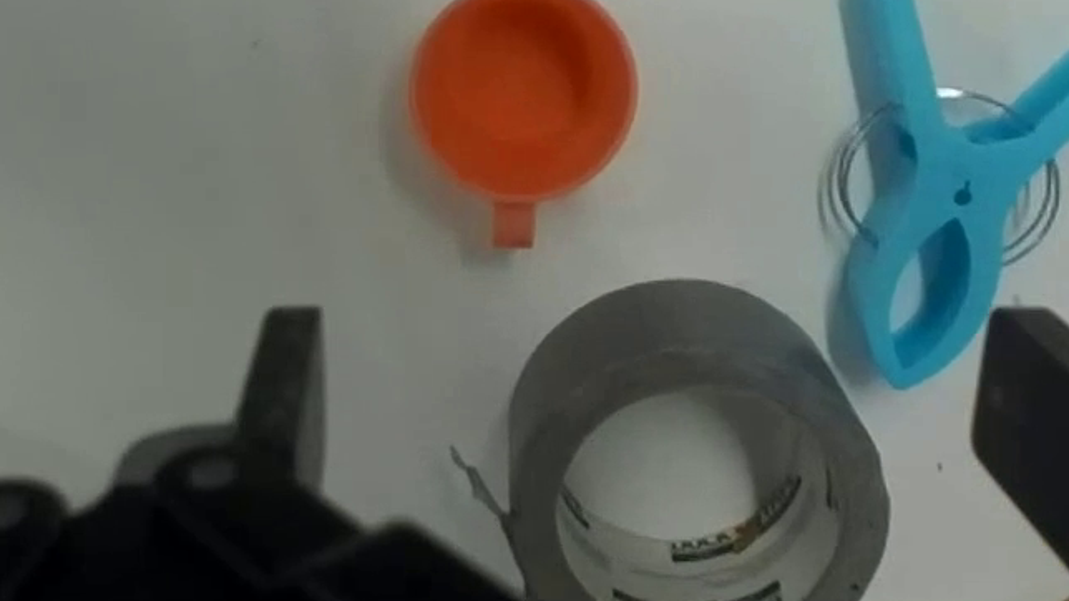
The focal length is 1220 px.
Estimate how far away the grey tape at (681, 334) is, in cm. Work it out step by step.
Actual span ≈ 9.6 cm
Edges: (510, 458), (875, 450)
Span in the image = √((875 - 510)² + (458 - 450)²) = 365 px
Depth = focal length × actual span / span in the image = 1220 × 9.6 / 365 = 32.1 cm
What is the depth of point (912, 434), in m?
0.37
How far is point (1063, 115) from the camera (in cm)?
32.2
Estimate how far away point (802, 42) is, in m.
0.34
